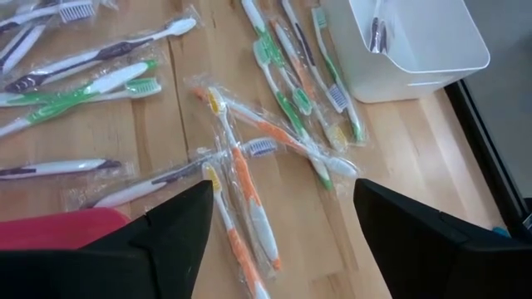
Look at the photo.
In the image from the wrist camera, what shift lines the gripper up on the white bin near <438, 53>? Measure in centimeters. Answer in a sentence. The planar move that aligns the end effector with the white bin near <438, 53> is 21.0cm to the right and 4.9cm up.
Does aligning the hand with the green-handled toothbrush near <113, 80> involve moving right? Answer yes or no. no
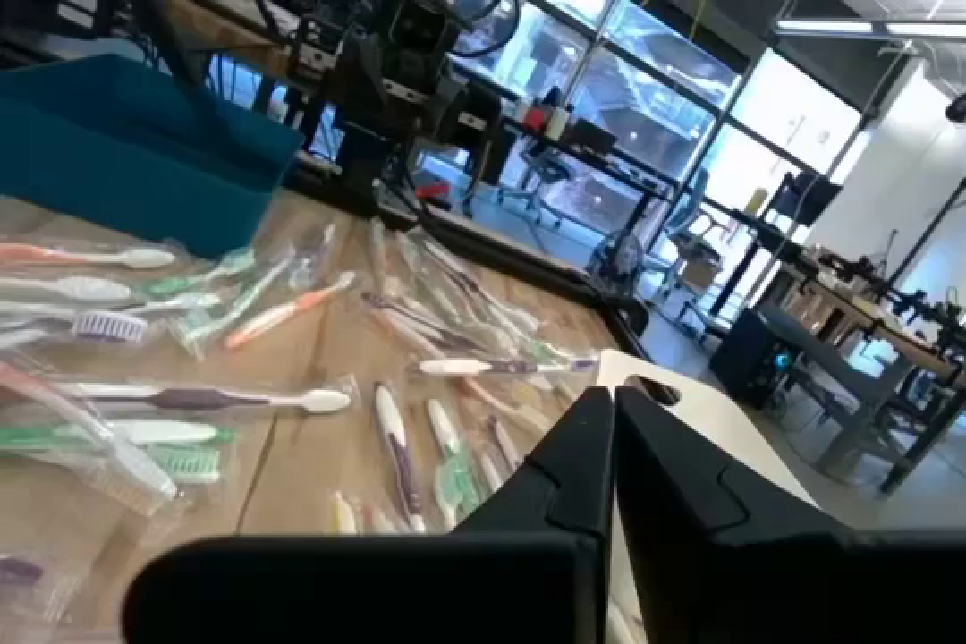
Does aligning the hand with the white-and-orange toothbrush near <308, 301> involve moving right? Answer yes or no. no
